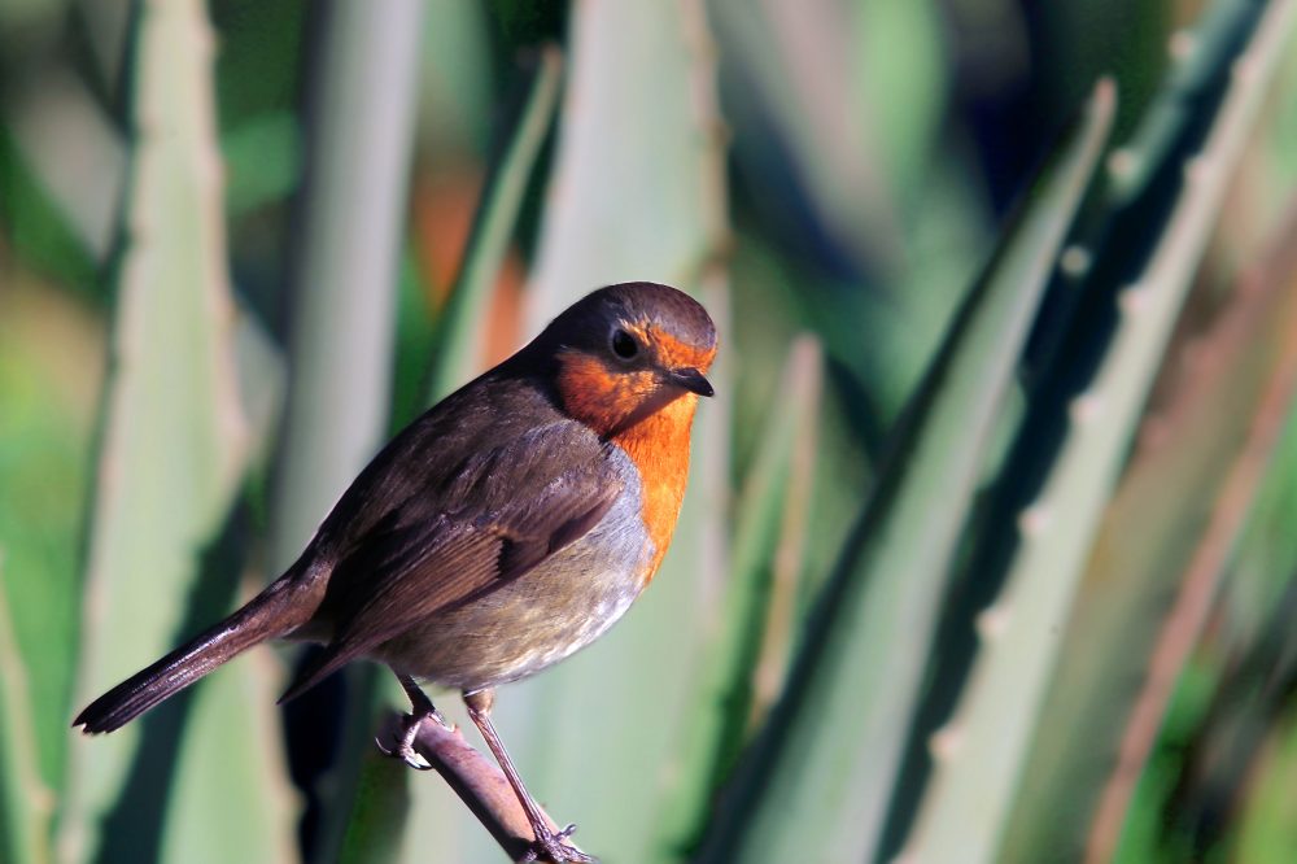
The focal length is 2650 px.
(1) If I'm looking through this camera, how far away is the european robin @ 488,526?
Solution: The european robin @ 488,526 lies at roughly 0.550 meters from the camera.
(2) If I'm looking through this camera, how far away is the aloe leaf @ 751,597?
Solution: The aloe leaf @ 751,597 lies at roughly 0.596 meters from the camera.
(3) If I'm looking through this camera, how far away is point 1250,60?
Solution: Point 1250,60 lies at roughly 0.491 meters from the camera.
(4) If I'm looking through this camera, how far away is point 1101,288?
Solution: Point 1101,288 lies at roughly 0.488 meters from the camera.
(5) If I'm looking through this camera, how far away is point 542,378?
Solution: Point 542,378 lies at roughly 0.562 meters from the camera.
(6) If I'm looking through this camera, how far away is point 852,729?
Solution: Point 852,729 lies at roughly 0.469 meters from the camera.
